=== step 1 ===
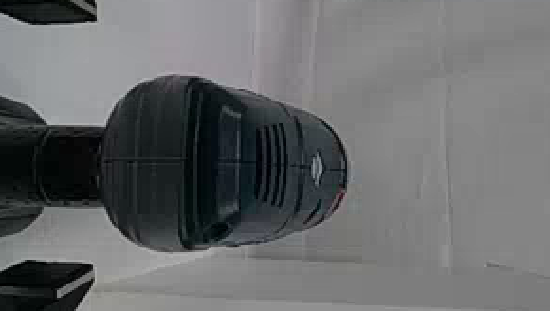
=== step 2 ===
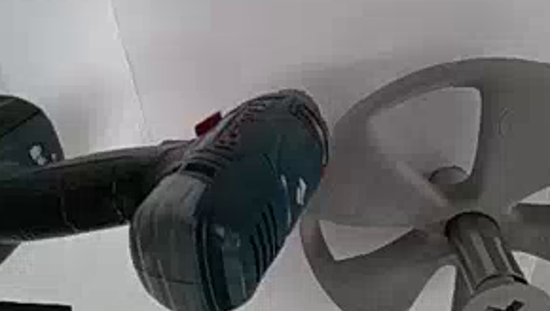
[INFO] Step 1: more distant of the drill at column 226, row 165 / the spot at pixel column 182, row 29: The spot at pixel column 182, row 29.
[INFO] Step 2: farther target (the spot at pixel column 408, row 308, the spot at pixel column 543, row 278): The spot at pixel column 543, row 278.
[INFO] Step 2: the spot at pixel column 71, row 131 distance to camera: 29 centimetres.
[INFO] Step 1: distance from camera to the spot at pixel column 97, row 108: 31 centimetres.
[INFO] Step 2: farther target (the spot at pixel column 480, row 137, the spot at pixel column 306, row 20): The spot at pixel column 306, row 20.
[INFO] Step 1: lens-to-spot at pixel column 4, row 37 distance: 22 centimetres.
